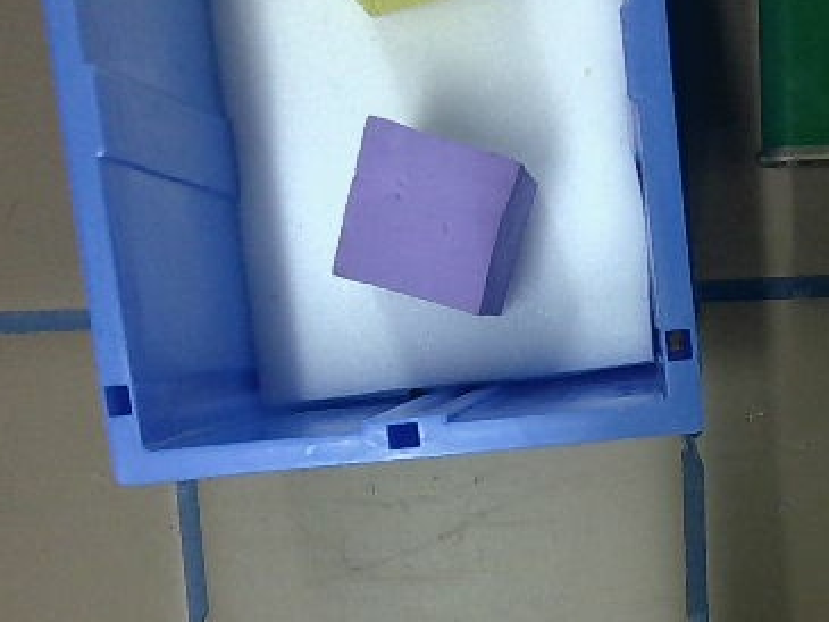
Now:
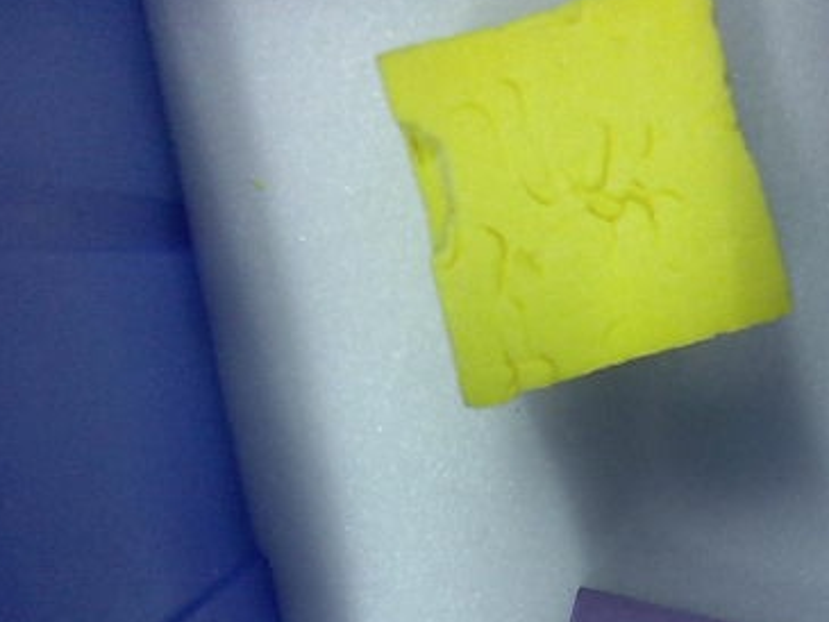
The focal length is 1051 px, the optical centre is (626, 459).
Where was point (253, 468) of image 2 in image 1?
[227, 61]
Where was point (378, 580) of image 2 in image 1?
[292, 130]
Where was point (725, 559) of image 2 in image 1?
[488, 129]
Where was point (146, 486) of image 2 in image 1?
[169, 25]
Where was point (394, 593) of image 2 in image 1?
[301, 139]
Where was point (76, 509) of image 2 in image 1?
[135, 4]
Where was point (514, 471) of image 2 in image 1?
[371, 70]
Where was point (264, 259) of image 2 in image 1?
out of view
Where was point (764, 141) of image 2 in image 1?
out of view
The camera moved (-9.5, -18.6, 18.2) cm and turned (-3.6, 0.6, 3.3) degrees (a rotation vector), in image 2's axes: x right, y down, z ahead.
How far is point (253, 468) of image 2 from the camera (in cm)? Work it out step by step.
In image 1: (227, 61)
Lens distortion: small
Corrected for the turn = (227, 61) rotated by (3.6, -0.6, -3.3) degrees = (179, 7)
Disparity in y = 7 - 468 = -461 px
Pixels from centre = 7 - 459 = -452 px
Depth = (focal length * move down - pixels from centre * move ahead) / disparity = (1051 * (-18.6) - (-452) * 18.2) / (-461) = (-19548.6 - (-8226.4)) / (-461) = -11322.2 / (-461) = 24.6 cm
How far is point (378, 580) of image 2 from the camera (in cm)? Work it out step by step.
In image 1: (292, 130)
Lens distortion: small
Corrected for the turn = (292, 130) rotated by (3.6, -0.6, -3.3) degrees = (252, 75)
Disparity in y = 75 - 580 = -505 px
Pixels from centre = 75 - 459 = -384 px
Depth = (focal length * move down - pixels from centre * move ahead) / disparity = (1051 * (-18.6) - (-384) * 18.2) / (-505) = (-19548.6 - (-6988.8)) / (-505) = -12559.8 / (-505) = 24.9 cm
